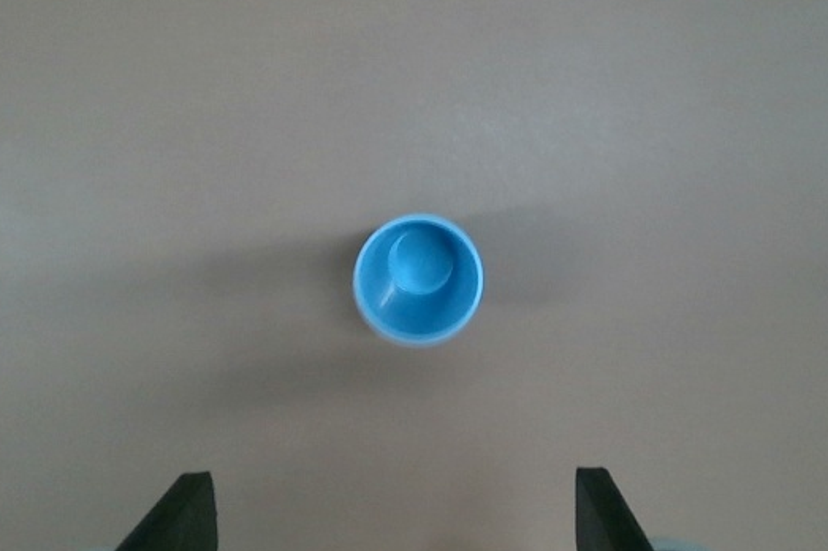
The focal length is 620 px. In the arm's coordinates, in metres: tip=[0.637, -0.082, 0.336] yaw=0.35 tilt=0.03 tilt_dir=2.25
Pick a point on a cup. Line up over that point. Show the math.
Cup: at (418, 279)
Spot straight below the gripper: (422, 301)
Gap right in the image ≈ -0.003 m
Gap up in the image ≈ 0.015 m
Image right, in the arm's axes = (cos(yaw), sin(yaw)) = (cos(0.35), sin(0.35)) = (0.939, 0.343)
Image up, in the arm's axes = (-sin(yaw), cos(yaw)) = (-0.343, 0.939)
Move = gap right × image right + gap up × image up = -0.003 × (0.939, 0.343) + 0.015 × (-0.343, 0.939) = (-0.008, 0.013) m
New position = tip + move = (0.637, -0.082) + (-0.008, 0.013) = (0.629, -0.069) m
Length of the move = √((-0.008)² + 0.013²) = 0.015 m
Lined up already (within 0.02 m)? 0.015 < 0.02, so yes
